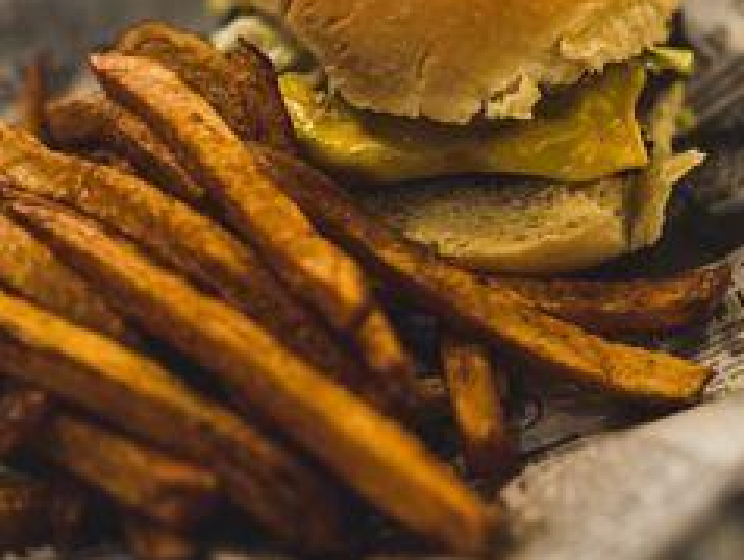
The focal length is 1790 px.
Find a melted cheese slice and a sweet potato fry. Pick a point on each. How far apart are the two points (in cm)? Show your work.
Melted cheese slice: at (507, 148), depth ~ 41.9 cm
Sweet potato fry: at (279, 389), depth ~ 34.6 cm
Offset across the image ~ 6.7 cm
Depth offset = 41.9 - 34.6 = 7.3 cm
Distance = sqrt(offset across the image**2 + depth offset**2) = sqrt(6.7**2 + 7.3**2) = 9.9 cm
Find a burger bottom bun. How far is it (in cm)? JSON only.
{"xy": [532, 217], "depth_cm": 41.6}
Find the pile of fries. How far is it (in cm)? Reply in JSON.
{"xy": [211, 333], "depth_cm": 35.2}
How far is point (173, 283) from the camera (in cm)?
36.2
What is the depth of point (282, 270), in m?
0.362
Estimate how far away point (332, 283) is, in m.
0.354
